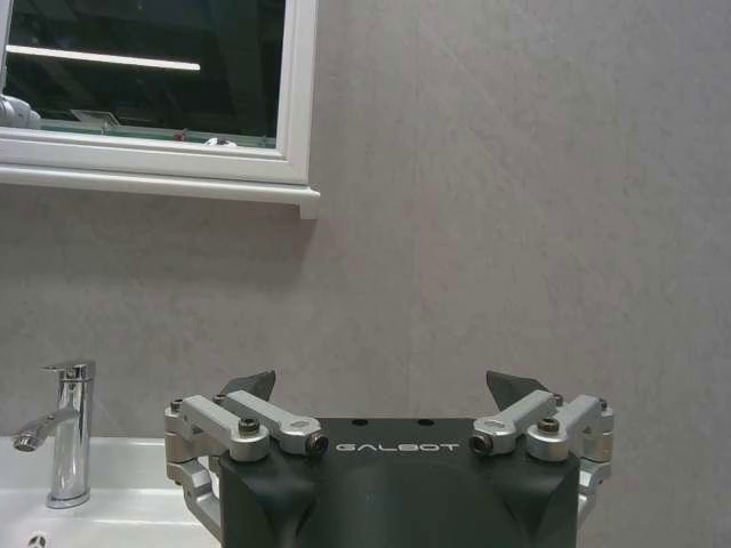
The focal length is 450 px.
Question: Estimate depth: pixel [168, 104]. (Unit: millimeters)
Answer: Close to 651 mm.

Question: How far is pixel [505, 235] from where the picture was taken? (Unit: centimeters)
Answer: Close to 78.6 cm.

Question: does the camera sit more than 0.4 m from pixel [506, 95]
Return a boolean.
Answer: true

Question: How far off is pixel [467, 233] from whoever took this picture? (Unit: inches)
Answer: Depth: 30.7 in.

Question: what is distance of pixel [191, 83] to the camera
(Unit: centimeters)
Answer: Its depth is about 65.8 cm.

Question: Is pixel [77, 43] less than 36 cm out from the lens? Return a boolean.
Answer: false

